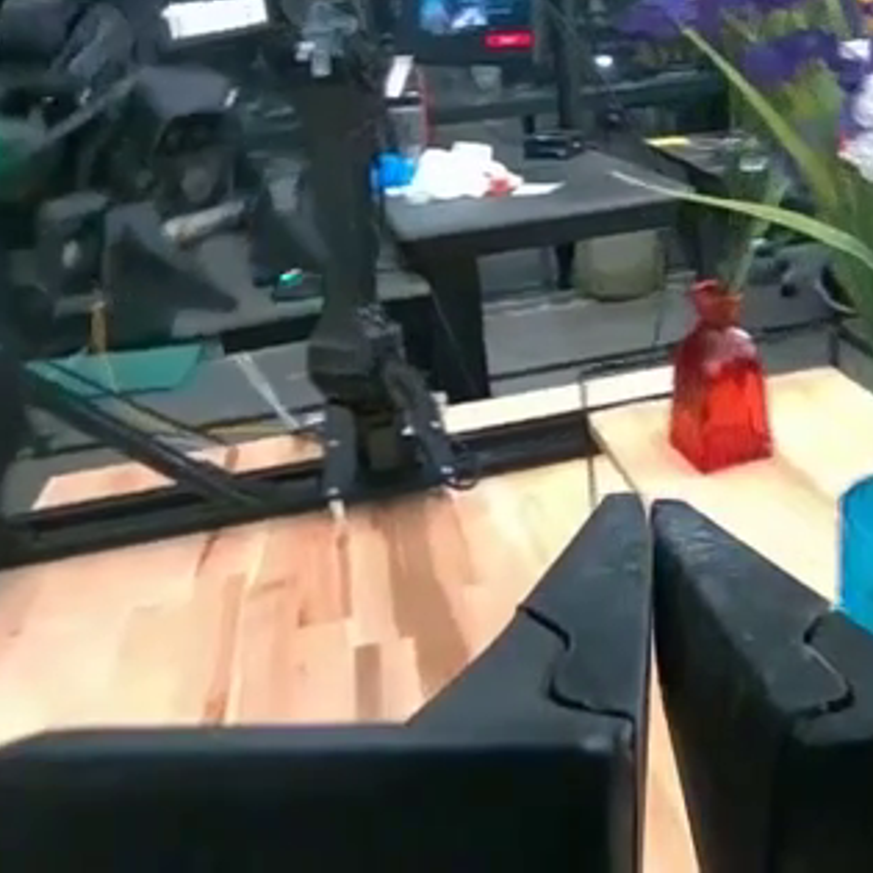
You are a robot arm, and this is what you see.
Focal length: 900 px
Does the red vase at <719, 430> appear somewhere other than left of the photo's centre?
A) yes
B) no
A
If the camera wanted to lean toward the red vase at <719, 430>, which way would it lean, left or right?
A) right
B) left
A
